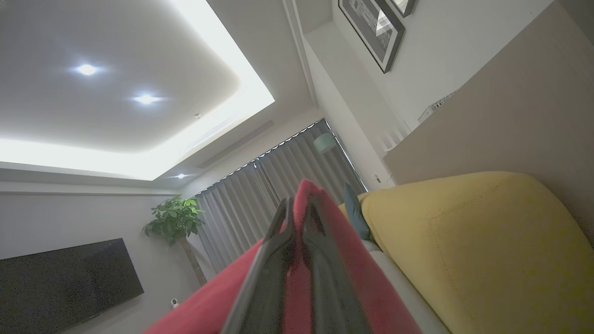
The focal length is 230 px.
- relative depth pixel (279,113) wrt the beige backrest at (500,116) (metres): 3.02
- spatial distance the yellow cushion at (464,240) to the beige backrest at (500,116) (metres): 0.31
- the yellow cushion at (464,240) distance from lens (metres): 0.46
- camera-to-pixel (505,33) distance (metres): 0.65
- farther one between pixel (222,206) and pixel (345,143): pixel (222,206)
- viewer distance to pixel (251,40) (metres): 2.05
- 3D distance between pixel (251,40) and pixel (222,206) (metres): 2.85
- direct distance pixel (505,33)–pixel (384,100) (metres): 1.17
